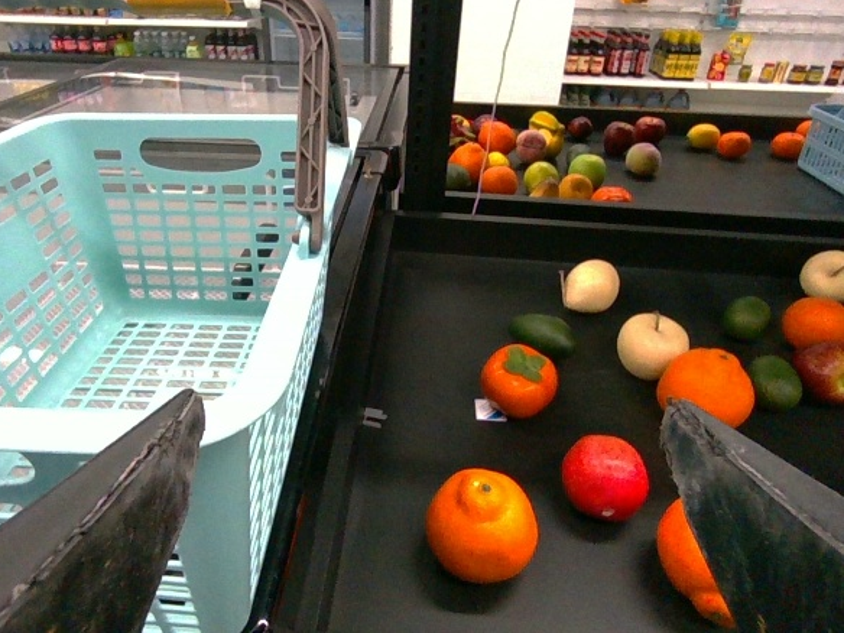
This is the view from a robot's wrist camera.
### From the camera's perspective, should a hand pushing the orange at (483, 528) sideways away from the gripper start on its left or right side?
left

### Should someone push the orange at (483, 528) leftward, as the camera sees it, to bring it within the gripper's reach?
yes

